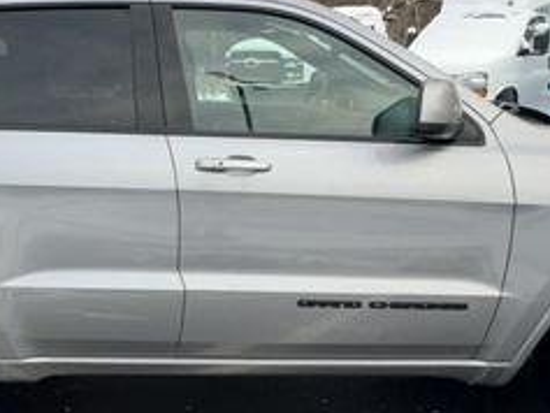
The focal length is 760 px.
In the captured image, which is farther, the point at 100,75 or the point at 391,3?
the point at 391,3

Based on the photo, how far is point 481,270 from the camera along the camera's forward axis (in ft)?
9.51

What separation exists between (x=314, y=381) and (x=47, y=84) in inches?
76.7

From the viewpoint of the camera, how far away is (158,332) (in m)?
2.85

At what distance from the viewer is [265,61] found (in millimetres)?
2971

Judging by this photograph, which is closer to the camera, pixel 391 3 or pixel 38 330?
pixel 38 330

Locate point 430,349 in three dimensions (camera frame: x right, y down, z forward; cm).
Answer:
(59, 55, 299)

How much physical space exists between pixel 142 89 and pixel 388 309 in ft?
4.04

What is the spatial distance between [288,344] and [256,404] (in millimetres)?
732

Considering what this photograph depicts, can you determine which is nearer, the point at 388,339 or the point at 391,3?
the point at 388,339

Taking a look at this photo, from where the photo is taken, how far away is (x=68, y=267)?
2.74m

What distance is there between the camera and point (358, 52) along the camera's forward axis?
293cm

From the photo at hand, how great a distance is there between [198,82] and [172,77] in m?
0.10

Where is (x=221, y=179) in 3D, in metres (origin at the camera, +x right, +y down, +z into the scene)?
(-0.20, -0.09, 2.72)

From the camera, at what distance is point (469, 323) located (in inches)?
116

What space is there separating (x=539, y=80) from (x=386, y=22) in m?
3.18

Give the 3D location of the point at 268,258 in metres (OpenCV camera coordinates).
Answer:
(-0.03, 0.19, 2.80)

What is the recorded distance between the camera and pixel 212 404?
350 cm

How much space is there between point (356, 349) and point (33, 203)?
1335 mm

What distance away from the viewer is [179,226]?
274 centimetres

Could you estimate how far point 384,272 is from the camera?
9.38ft
